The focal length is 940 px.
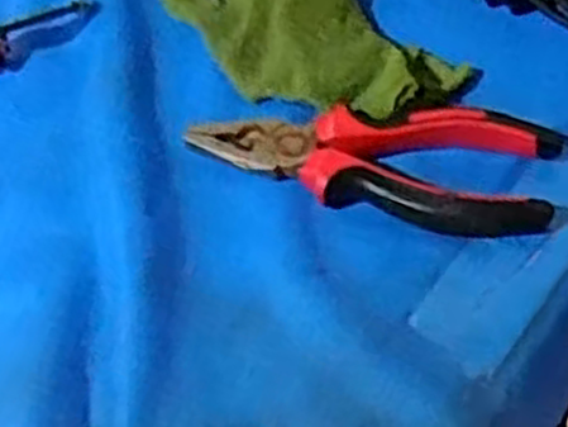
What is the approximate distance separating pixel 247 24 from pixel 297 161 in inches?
3.25

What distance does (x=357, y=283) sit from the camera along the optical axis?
0.39 metres

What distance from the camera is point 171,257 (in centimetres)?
40.6

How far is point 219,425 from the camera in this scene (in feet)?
1.20

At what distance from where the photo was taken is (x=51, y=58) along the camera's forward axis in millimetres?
477

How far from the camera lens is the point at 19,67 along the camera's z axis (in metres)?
0.48

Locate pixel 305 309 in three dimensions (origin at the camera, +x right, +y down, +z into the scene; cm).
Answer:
(1.0, 3.9, 38.8)

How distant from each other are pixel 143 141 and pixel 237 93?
4.6cm

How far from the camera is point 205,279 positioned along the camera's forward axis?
401mm

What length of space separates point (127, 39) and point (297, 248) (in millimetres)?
140

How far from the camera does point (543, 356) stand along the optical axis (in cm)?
37.2

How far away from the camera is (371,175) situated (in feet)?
1.31

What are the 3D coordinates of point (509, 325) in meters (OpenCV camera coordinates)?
(0.090, 0.045, 0.367)

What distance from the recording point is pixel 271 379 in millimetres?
374

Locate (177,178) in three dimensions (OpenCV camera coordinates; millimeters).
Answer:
(-43, -15, 430)
